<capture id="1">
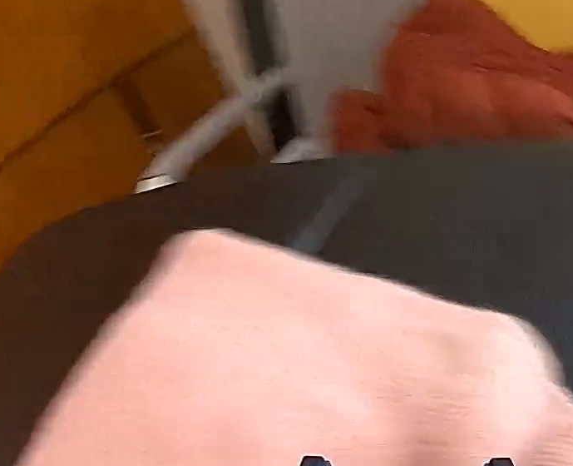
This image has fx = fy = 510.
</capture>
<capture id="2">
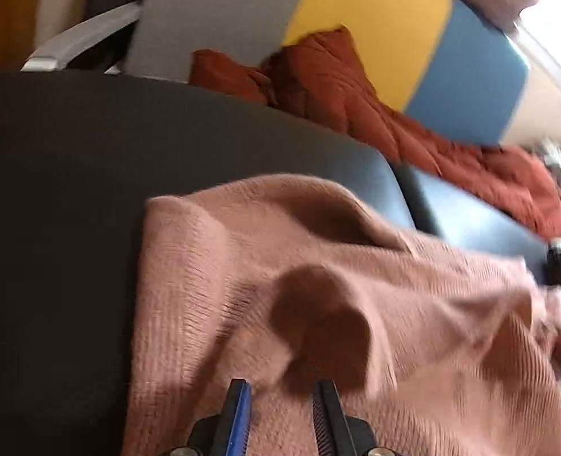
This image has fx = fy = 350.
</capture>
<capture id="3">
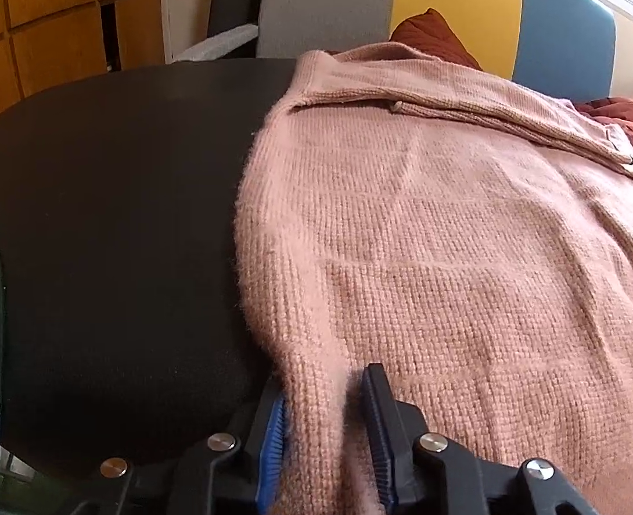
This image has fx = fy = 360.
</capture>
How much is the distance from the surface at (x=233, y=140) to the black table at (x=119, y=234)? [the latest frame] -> Somewhere around 0.128 m.
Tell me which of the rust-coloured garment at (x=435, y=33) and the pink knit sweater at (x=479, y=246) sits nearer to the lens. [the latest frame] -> The nearer one is the pink knit sweater.
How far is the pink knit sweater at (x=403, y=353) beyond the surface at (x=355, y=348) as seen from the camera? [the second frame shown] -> Roughly 0.028 m farther from the camera.
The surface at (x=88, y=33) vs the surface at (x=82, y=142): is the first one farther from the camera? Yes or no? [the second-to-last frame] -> yes
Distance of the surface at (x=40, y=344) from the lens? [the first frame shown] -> The depth is 0.513 m.
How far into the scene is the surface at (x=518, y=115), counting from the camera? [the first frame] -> Roughly 0.523 m from the viewpoint.
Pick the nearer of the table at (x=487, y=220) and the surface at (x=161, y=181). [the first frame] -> the table at (x=487, y=220)
